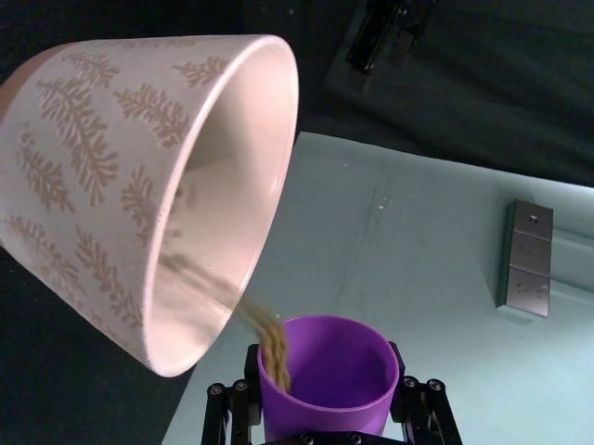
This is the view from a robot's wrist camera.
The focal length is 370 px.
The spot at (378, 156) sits 94 cm from the camera.
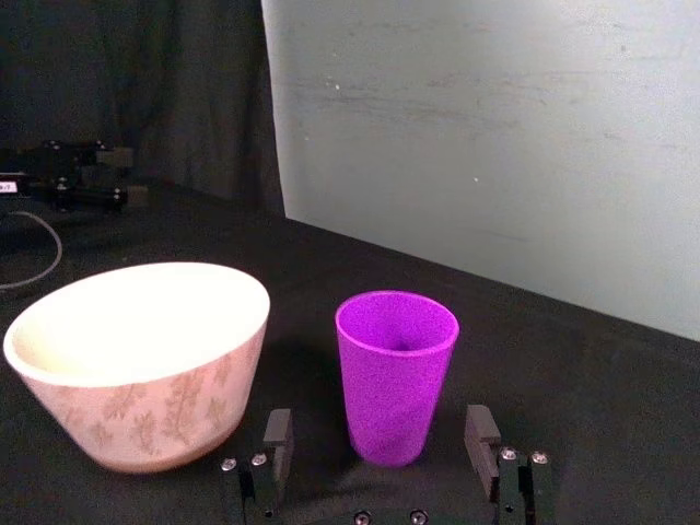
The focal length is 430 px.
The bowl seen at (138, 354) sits 30 cm from the camera.
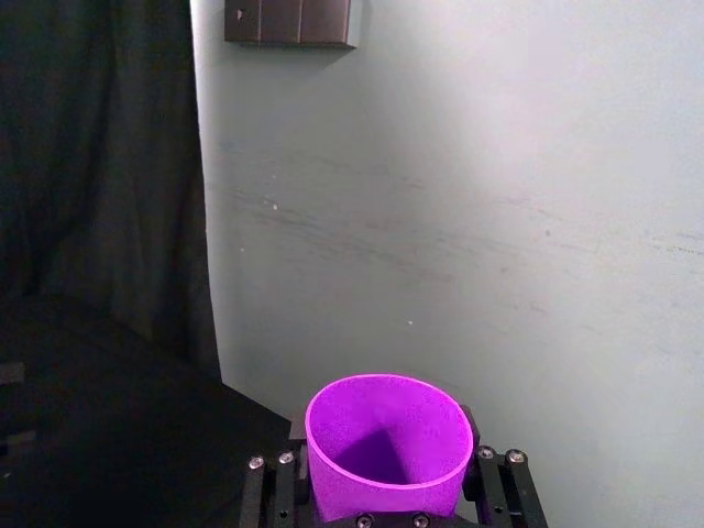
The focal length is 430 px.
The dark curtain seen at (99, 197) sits 83 cm from the camera.
